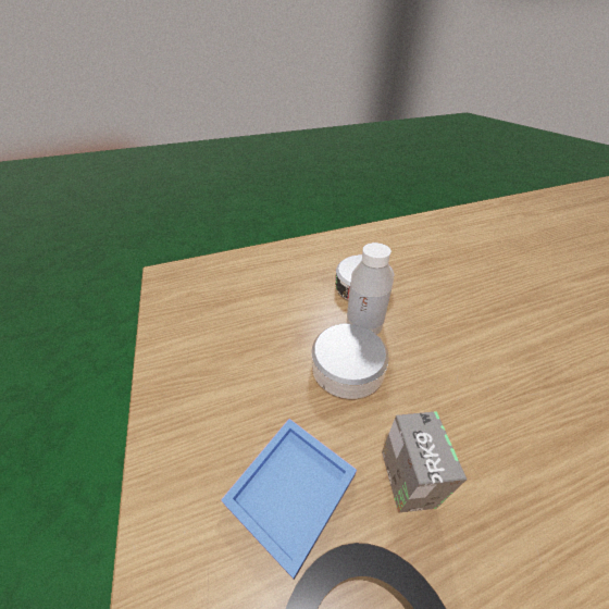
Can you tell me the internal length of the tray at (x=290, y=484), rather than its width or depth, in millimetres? Approx. 73 mm
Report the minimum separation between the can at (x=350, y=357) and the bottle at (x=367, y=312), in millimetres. Approx. 12 mm
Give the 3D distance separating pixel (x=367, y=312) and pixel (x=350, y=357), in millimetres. Approx. 66 mm
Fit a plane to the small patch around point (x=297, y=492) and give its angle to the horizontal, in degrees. Approx. 0°
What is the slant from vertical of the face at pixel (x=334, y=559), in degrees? Approx. 90°
